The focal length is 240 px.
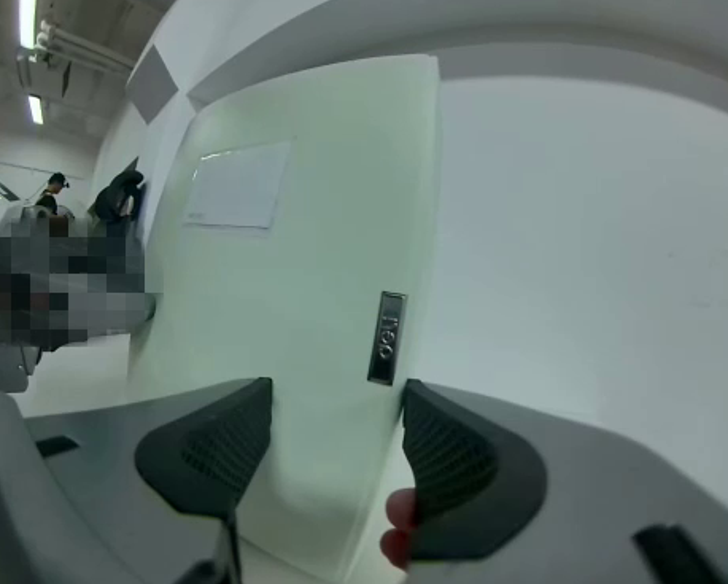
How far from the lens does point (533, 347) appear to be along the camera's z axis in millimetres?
328

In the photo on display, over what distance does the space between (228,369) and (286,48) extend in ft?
2.353

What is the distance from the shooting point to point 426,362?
0.400 m

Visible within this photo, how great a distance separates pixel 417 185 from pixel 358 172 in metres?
0.026

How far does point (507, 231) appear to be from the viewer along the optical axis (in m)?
0.337

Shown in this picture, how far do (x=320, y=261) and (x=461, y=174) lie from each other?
367mm

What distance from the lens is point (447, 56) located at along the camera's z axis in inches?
13.49

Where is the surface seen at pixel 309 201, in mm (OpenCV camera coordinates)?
(-24, -41, 101)

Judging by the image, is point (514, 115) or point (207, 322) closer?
point (207, 322)

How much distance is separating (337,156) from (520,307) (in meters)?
0.354

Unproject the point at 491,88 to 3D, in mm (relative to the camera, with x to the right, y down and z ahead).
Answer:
(240, -357, 319)

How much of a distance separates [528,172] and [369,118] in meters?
0.354

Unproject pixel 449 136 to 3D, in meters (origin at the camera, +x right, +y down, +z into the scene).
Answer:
(0.155, -0.271, 0.363)

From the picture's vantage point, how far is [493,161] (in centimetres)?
33.7

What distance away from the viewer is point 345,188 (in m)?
0.098

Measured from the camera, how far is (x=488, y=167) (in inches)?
13.42

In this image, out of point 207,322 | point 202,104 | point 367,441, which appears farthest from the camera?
point 202,104

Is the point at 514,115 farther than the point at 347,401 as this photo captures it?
Yes

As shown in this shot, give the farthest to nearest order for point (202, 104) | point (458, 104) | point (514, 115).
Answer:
point (202, 104), point (458, 104), point (514, 115)

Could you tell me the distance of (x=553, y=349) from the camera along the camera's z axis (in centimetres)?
31.4

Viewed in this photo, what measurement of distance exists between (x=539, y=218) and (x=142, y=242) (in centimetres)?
99.3

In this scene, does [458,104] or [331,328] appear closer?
[331,328]

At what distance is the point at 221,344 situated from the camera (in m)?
0.113
